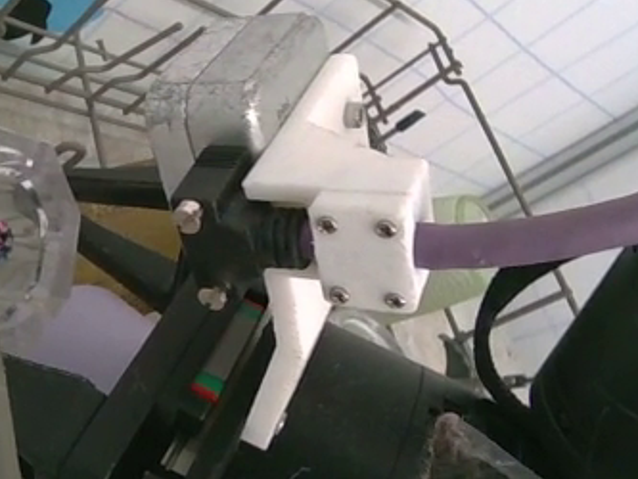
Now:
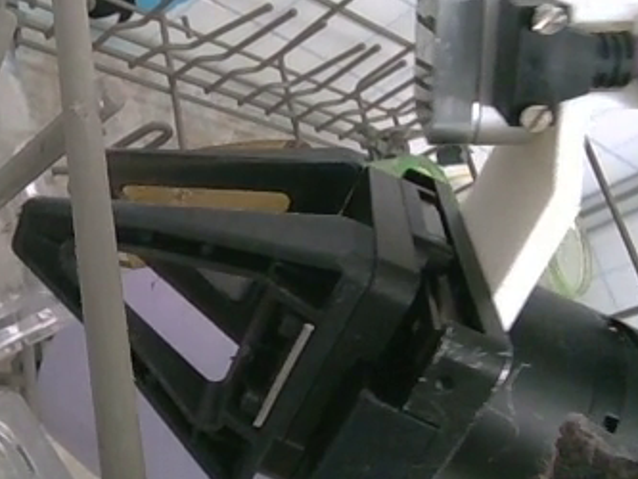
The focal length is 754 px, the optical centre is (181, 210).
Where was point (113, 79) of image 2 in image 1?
[30, 104]
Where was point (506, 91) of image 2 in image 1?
moved
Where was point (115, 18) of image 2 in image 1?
[28, 40]
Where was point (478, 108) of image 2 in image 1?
moved
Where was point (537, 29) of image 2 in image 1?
moved
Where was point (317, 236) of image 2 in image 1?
moved
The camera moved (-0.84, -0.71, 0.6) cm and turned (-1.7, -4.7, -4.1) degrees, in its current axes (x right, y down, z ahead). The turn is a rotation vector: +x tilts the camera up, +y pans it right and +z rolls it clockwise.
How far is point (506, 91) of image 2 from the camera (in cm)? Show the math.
Match in image 1: it moved, so can't triangulate
Depth ≈ 14.7 cm
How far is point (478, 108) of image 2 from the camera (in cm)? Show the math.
Match in image 1: it moved, so can't triangulate
Depth ≈ 15.0 cm
